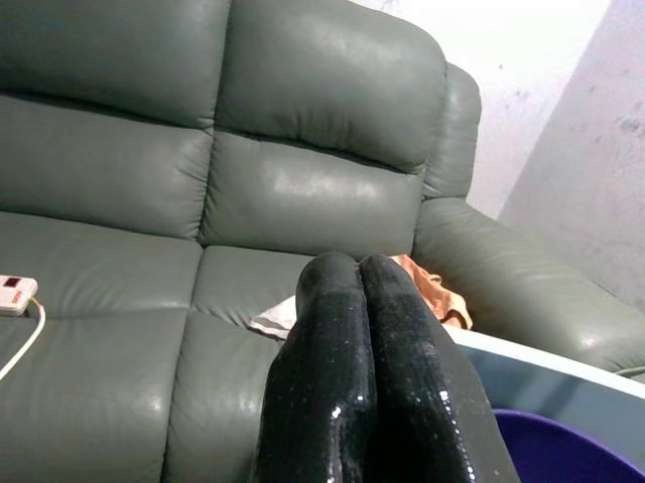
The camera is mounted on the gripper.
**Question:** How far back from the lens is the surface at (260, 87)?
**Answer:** 874 millimeters

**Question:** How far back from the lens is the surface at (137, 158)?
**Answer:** 850 millimeters

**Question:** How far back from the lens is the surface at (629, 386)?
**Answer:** 436 millimeters

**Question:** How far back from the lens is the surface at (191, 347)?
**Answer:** 596 millimeters

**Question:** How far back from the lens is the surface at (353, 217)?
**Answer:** 954 millimeters

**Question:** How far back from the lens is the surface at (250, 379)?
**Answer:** 561 millimeters

